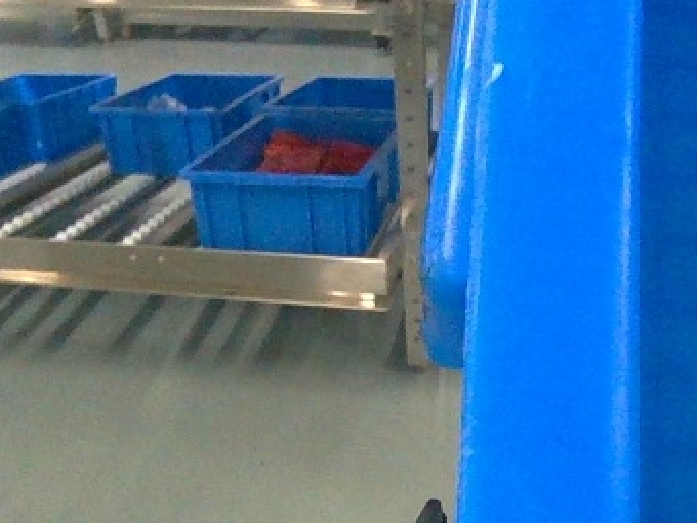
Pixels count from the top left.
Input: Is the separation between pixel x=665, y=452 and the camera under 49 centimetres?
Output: Yes
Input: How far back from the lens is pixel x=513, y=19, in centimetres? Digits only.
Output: 8.3
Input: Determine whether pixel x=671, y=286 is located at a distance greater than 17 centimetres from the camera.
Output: Yes
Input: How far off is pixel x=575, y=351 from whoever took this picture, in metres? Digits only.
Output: 0.069
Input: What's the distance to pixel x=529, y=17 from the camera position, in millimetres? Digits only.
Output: 83
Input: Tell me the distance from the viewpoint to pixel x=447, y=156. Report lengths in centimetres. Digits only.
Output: 9.2
